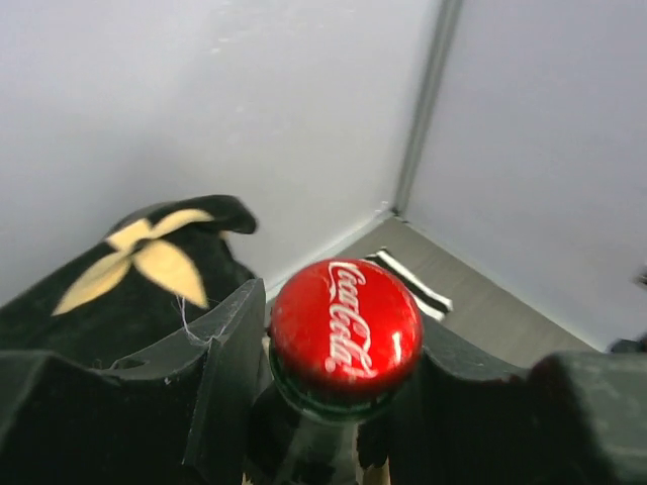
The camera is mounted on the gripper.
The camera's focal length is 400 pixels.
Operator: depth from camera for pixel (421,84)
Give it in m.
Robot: That's 0.782 m.
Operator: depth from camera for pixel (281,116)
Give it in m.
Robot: That's 0.566 m.
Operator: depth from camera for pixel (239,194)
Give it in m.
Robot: That's 0.588 m.
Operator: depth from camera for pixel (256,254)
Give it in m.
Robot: That's 0.696 m.
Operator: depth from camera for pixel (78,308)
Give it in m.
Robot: That's 0.344 m.
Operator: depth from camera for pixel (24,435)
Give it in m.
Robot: That's 0.035 m.
